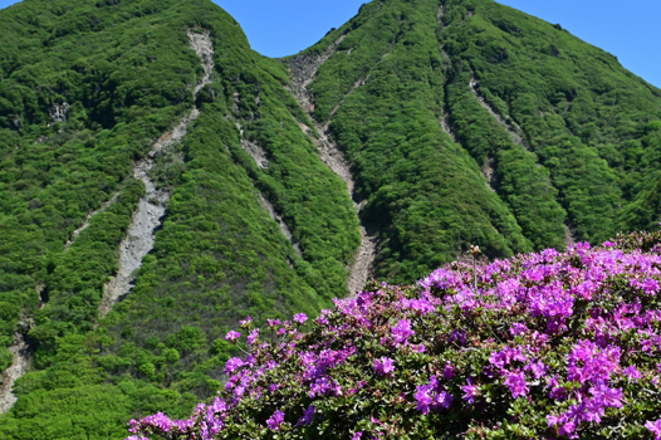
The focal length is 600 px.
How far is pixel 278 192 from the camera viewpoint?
53.3 meters

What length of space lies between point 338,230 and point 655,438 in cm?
4792

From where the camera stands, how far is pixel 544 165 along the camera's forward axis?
59184mm

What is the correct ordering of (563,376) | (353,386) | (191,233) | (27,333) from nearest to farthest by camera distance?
(563,376) < (353,386) < (27,333) < (191,233)

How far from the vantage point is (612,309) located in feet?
17.3

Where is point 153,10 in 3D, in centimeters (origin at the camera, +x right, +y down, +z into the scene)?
(-1989, -2421, 7436)

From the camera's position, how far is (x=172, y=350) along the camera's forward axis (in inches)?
1394

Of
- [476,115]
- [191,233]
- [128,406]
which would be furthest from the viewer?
[476,115]

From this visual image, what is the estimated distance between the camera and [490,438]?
13.3ft

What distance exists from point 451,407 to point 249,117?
5973cm

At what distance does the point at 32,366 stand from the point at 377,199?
3050cm

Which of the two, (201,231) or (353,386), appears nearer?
(353,386)

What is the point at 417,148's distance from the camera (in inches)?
2378

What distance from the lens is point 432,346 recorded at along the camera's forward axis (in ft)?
17.9

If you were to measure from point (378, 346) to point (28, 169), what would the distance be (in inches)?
1998

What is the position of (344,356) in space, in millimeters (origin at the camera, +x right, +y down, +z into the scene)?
(161, 1337, 5847)

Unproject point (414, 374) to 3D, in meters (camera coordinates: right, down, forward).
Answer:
(0.74, 1.35, 5.13)

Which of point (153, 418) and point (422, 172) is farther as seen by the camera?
point (422, 172)

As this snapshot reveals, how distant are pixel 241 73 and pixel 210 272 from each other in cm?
3134

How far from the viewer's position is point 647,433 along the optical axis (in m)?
3.75

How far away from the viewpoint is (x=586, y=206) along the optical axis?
171 ft

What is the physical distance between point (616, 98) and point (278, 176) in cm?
4226

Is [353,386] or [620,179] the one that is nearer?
[353,386]
